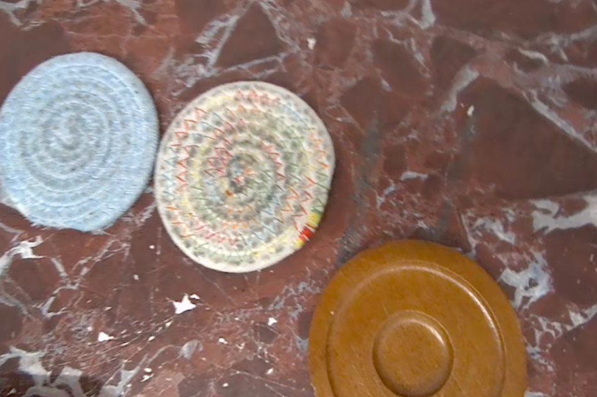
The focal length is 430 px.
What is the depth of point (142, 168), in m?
0.257
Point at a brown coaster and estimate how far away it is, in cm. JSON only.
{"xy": [416, 345], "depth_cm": 22.7}
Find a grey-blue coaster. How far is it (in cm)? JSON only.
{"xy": [77, 125], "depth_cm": 26.7}
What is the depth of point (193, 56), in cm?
27.3
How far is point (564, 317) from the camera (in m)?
0.225
